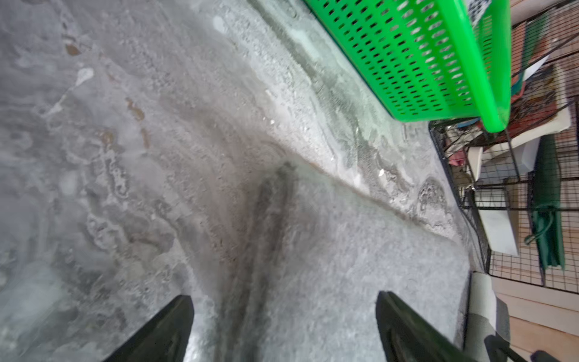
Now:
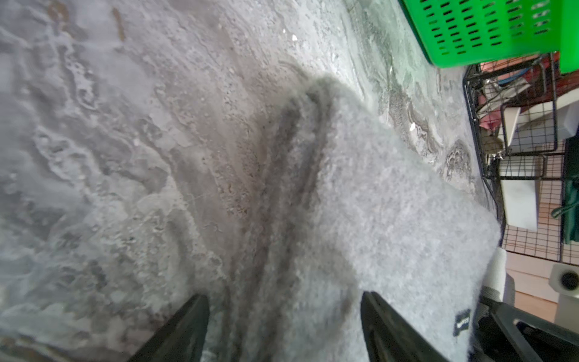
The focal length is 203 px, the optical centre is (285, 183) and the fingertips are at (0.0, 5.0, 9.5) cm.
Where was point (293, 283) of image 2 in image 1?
[266, 321]
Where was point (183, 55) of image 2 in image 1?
[188, 150]
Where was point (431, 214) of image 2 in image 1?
[388, 255]
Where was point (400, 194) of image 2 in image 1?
[356, 242]
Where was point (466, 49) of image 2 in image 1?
[417, 112]
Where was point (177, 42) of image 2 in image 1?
[184, 142]
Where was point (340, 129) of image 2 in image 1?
[298, 205]
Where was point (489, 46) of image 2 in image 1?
[434, 111]
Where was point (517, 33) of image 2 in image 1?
[451, 104]
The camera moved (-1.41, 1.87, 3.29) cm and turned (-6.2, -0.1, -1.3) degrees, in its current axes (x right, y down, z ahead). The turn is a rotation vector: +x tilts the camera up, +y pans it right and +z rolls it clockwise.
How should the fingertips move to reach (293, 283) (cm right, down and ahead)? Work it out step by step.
Same point in image 1: (266, 321)
Lens distortion: small
With the camera's turn undone = (266, 321) rotated by (6.2, 0.1, 1.3) degrees = (265, 291)
Shift in x = 265 − 293 = -28 px
Pixels from centre = 265 − 285 = -20 px
Depth = (focal length × move right − pixels from centre × move ahead) ÷ shift = (203 × (-1.41) − (-20) × 3.29) ÷ (-28) = (-286.23 − (-65.8)) ÷ (-28) = -220.43 ÷ (-28) = 7.9 cm
Right of the camera ≈ 0.3 cm
Down from the camera ≈ 3.6 cm
From the fingertips = (right, down, depth) − fingertips = (0.3, 3.6, 7.9) − (0.0, 5.0, 9.5) = (0.3, -1.4, -1.6) cm
If I closed now, would that point be between the fingertips? no
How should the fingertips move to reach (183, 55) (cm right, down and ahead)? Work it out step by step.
Same point in image 1: (188, 150)
Lens distortion: small
With the camera's turn undone = (188, 150) rotated by (6.2, 0.1, 1.3) degrees = (187, 125)
Shift in y = 125 − 55 = 70 px
Pixels from centre = 125 − 183 = -58 px
Depth = (focal length × move down − pixels from centre × move ahead) ÷ shift = (203 × 1.87 − (-58) × 3.29) ÷ 70 = (379.61 − (-190.82)) ÷ 70 = 570.43 ÷ 70 = 8.1 cm
Right of the camera ≈ -4.1 cm
Down from the camera ≈ -4.8 cm
From the fingertips = (right, down, depth) − fingertips = (-4.1, -4.8, 8.1) − (0.0, 5.0, 9.5) = (-4.1, -9.8, -1.4) cm
If I closed now, would that point be between the fingertips? no
